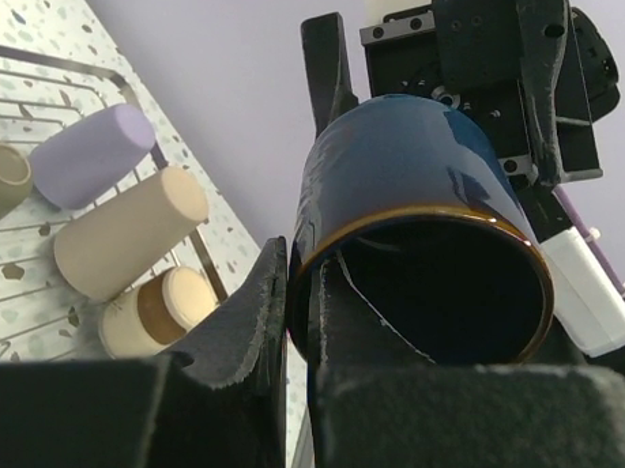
**Question:** How wide must the gripper open to fit around the lavender cup @ [93, 154]?
**Answer:** 7 centimetres

**Question:** Compute the depth of the beige tumbler @ [131, 231] in camera coordinates.
**Answer:** 47 centimetres

**Question:** What is the length of the lavender cup @ [93, 154] at its widest or tallest, whichever is longer?
**Answer:** 12 centimetres

